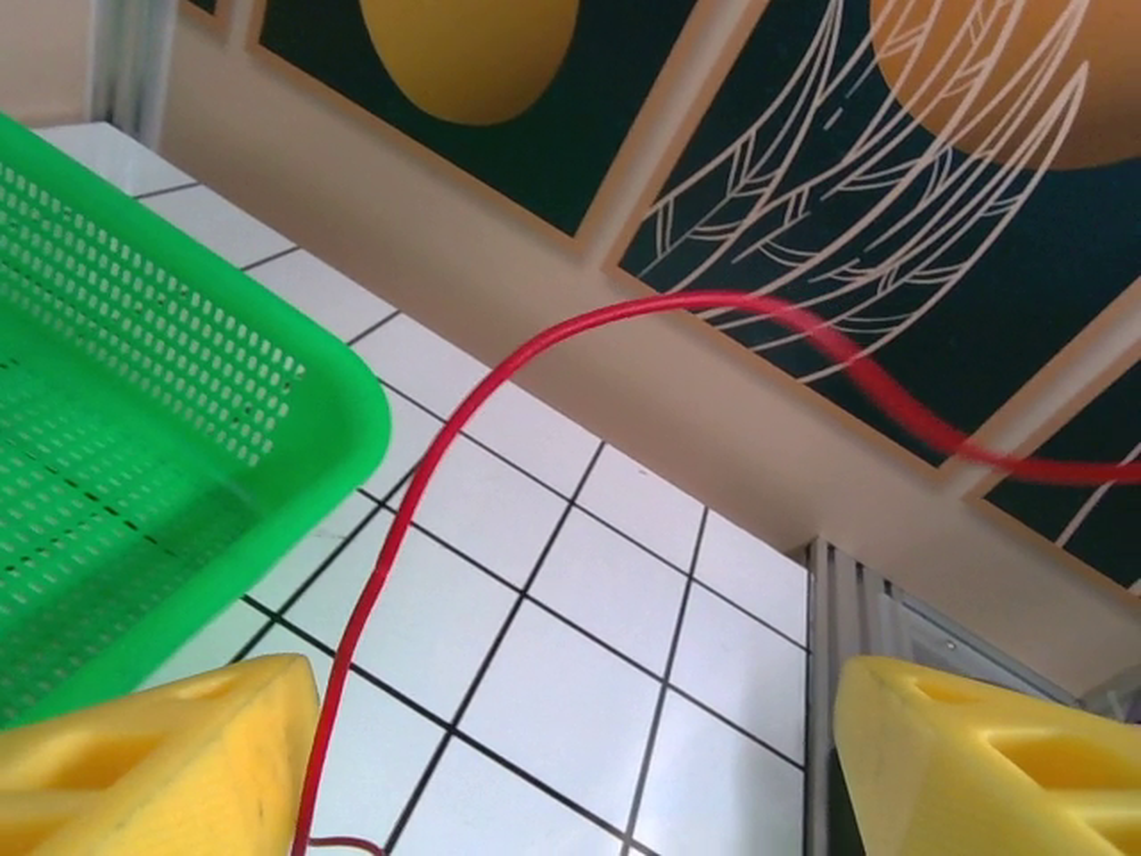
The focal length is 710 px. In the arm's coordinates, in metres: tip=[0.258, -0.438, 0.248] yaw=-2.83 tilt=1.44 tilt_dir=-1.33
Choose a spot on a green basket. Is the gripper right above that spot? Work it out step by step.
Green basket: at (188, 423)
Going straight down, the gripper lands: below the picture
Offset right in the picture ~ -0.128 m
Offset up in the picture ~ 0.251 m
Picture right, in the arm's axes = (cos(yaw), sin(yaw)) = (cos(-2.83), sin(-2.83)) = (-0.952, -0.307)
Picture up, in the arm's axes = (-sin(yaw), cos(yaw)) = (0.307, -0.952)
Move = offset right * picture right + offset up * picture up = -0.128 * (-0.952, -0.307) + 0.251 * (0.307, -0.952) = (0.199, -0.200) m
New position = tip + move = (0.258, -0.438) + (0.199, -0.200) = (0.457, -0.638) m
Length of the move = sqrt(0.199**2 + (-0.200)**2) = 0.282 m
Lined up (within 0.02 m)? 0.282 >= 0.02, so no
